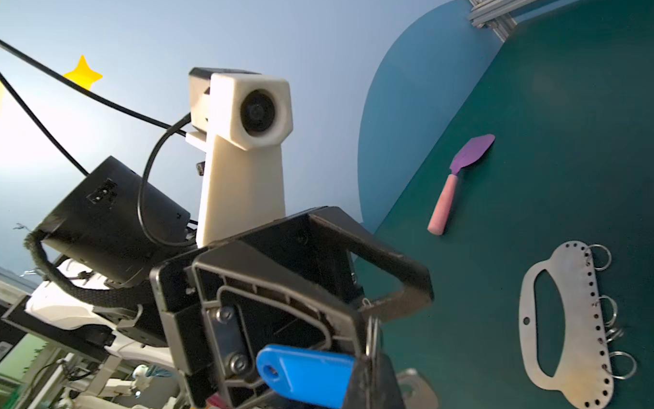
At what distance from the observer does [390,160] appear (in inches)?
29.64

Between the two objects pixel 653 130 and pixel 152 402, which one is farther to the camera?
pixel 152 402

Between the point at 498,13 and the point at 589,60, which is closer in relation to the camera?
the point at 589,60

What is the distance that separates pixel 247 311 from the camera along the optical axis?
14.3 cm

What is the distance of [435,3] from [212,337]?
0.783 meters

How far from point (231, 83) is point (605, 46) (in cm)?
56.1

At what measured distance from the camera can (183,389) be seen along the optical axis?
0.154 meters

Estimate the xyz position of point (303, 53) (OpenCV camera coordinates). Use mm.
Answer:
(-45, -298, 673)

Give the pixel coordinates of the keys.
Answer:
(308, 373)

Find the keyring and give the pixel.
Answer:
(568, 326)

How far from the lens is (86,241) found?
0.673 feet

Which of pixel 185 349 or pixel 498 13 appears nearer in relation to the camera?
pixel 185 349

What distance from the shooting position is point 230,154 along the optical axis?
15.8 centimetres

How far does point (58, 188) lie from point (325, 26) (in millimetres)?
582

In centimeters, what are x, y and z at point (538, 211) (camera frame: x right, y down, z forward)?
(27.0, 0.8, 38.3)

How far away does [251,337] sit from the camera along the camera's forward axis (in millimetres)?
142

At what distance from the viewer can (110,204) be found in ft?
0.656

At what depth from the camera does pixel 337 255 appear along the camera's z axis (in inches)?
6.97

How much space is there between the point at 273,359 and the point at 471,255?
39.3 cm
